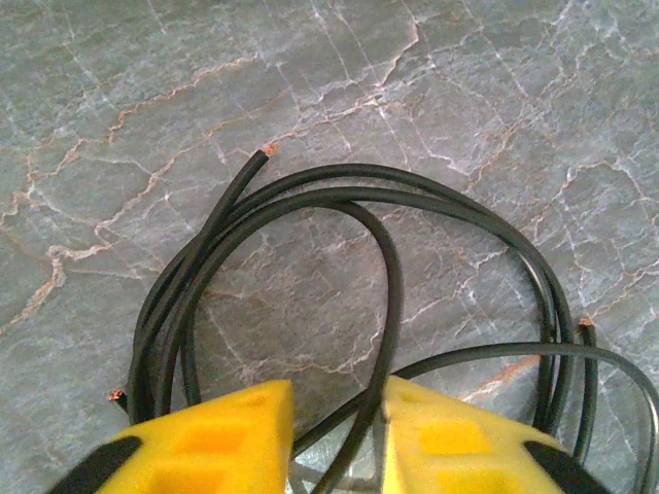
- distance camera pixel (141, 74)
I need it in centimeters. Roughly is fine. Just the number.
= 10
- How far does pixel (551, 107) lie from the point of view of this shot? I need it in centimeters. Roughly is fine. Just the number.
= 11
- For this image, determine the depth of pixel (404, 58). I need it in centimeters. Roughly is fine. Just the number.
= 10
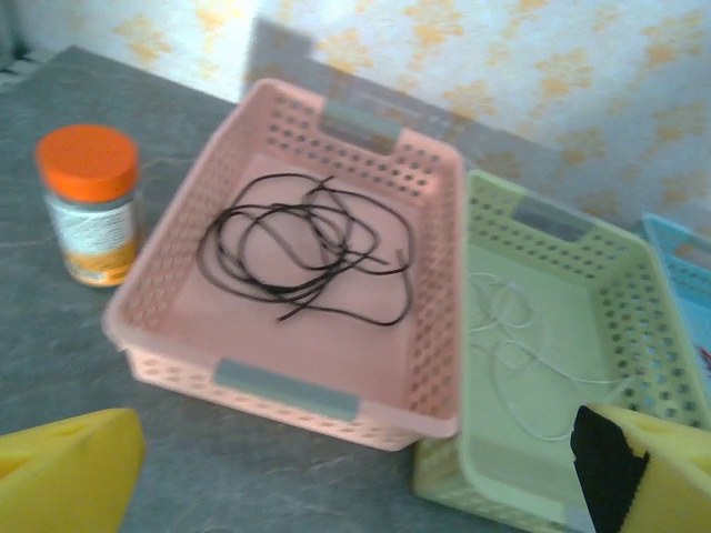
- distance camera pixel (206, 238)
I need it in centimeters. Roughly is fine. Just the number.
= 36
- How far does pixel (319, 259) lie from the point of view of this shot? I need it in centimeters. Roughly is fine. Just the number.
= 40
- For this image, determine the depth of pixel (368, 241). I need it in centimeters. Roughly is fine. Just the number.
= 43
